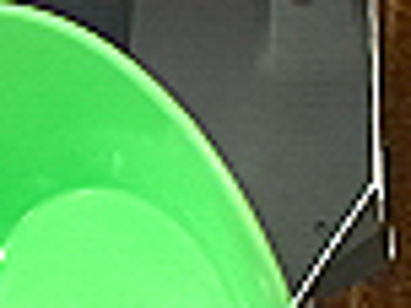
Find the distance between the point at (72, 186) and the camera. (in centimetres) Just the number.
17.8
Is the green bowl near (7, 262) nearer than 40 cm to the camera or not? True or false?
true
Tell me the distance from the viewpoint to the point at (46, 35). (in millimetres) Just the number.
139
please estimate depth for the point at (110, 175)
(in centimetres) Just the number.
16.9
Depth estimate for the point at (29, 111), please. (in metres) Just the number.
0.165
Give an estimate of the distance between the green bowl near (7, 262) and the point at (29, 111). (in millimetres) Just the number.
62
